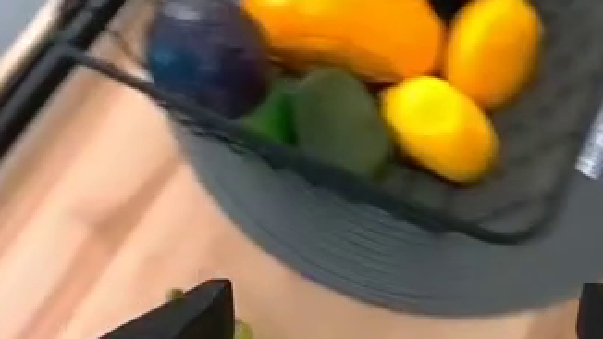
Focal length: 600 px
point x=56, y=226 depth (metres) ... 0.37
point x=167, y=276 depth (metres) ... 0.35
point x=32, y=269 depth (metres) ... 0.36
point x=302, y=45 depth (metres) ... 0.34
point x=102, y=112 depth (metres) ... 0.39
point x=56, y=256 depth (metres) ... 0.36
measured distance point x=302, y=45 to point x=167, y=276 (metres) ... 0.15
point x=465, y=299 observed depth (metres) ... 0.33
